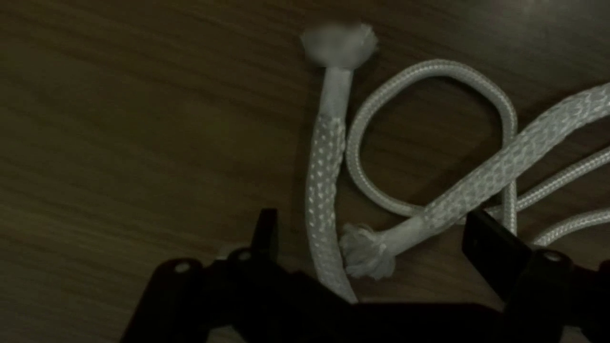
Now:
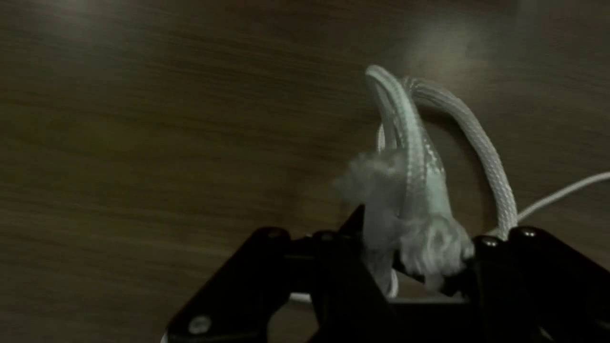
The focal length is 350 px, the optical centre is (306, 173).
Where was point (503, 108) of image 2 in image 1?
out of view
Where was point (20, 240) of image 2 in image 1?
[74, 260]
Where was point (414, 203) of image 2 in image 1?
moved
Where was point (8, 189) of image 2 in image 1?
[54, 190]
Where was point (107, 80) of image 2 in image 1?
[212, 35]
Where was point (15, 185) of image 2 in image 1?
[63, 185]
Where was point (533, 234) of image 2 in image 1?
on the gripper
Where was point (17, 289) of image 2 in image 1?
[74, 318]
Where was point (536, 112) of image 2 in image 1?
out of view
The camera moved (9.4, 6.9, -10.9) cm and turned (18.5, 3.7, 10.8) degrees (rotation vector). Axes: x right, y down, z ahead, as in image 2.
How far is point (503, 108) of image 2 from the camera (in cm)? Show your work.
In image 1: out of view, so can't triangulate
Estimated depth ≈ 30.1 cm
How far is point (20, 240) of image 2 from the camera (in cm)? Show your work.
In image 1: (74, 260)
Lens distortion: small
Without the rotation = (74, 260) rotated by (-18.5, -3.7, -10.8) degrees = (31, 462)
Shift in y = 462 - 240 = 222 px
Pixels from centre = 462 - 173 = 289 px
Depth = (focal length · move down - pixels from centre · move ahead) / shift = (350 · 6.9 - 289 · (-10.9)) / 222 = (2415 - (-3150.1)) / 222 = 5565.1 / 222 = 25.1 cm
